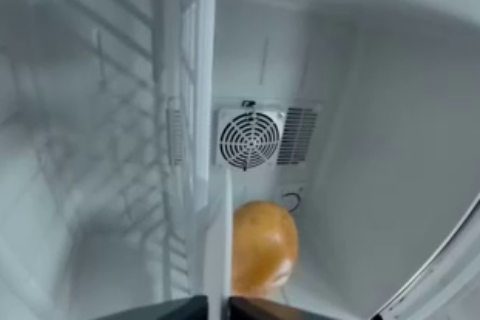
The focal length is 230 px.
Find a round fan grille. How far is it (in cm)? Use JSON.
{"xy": [250, 138], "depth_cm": 29.5}
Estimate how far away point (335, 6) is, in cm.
20.4
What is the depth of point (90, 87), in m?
0.225
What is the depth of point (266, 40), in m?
0.236
